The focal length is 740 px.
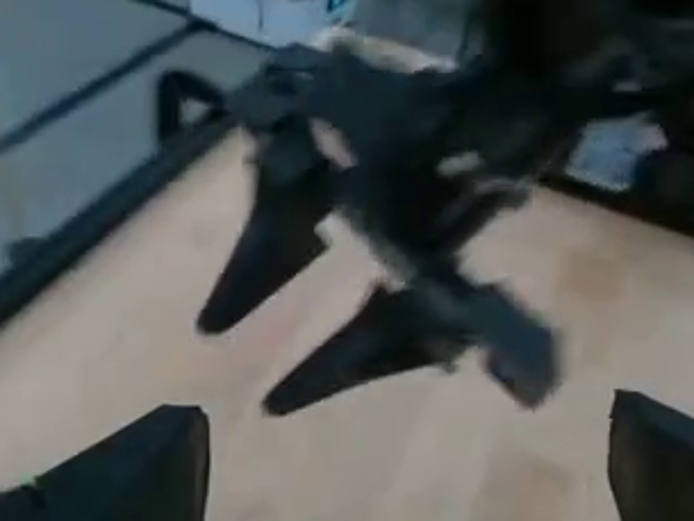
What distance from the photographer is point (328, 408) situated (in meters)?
0.43

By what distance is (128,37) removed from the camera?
2.63 m

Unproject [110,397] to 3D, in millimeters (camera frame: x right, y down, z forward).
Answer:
(-135, 78, 414)

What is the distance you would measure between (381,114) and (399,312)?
0.240ft

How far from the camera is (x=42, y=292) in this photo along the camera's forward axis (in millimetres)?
468

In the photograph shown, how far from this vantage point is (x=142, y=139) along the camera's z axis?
217.2 cm

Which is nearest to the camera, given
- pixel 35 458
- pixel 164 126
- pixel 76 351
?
pixel 35 458

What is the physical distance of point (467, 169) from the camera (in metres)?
0.27

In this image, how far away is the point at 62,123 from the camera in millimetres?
2196

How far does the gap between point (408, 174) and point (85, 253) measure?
1.053ft

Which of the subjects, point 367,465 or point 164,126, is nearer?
point 367,465

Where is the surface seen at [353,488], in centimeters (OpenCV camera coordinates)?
(0.3, 12.2, 39.1)

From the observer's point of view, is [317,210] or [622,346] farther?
[622,346]

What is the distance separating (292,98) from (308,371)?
116 millimetres

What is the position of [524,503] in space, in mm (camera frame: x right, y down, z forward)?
(97, 133, 397)

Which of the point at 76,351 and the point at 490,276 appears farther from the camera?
the point at 490,276

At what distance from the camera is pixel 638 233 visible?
603mm

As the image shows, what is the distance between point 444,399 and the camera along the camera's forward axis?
44.5 cm

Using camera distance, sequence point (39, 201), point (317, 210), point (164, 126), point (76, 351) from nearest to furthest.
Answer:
1. point (317, 210)
2. point (76, 351)
3. point (164, 126)
4. point (39, 201)

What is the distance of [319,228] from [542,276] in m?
0.28

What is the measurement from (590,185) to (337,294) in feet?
0.84

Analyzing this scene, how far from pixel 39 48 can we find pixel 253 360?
239.8 centimetres

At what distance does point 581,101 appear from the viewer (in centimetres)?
28.8
